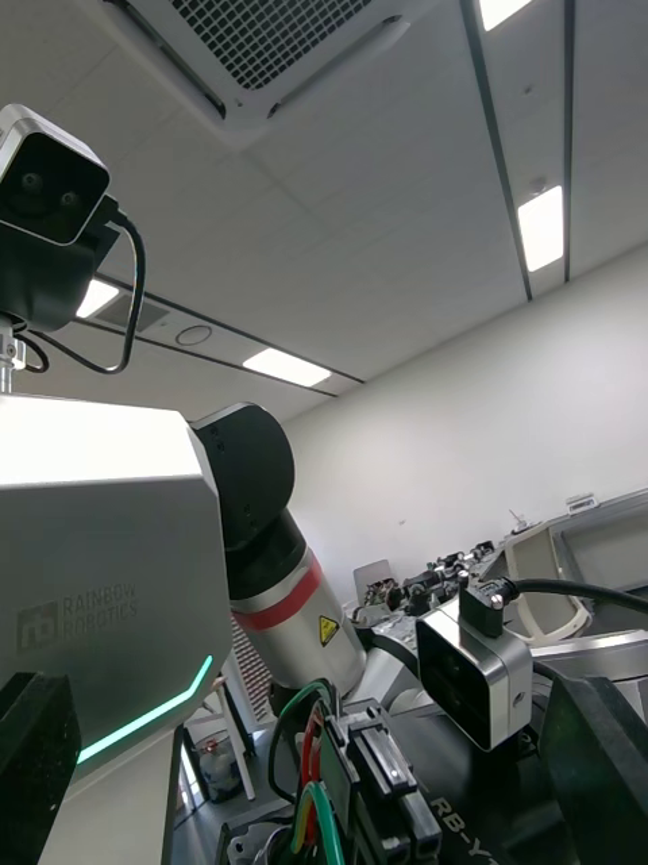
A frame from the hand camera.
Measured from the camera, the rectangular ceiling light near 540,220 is 349.6 cm away.
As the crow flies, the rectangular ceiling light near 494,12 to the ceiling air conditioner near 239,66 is 98.3 cm.
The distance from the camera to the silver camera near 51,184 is 22.3 cm.
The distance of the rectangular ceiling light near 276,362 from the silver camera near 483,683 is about 421.7 cm.
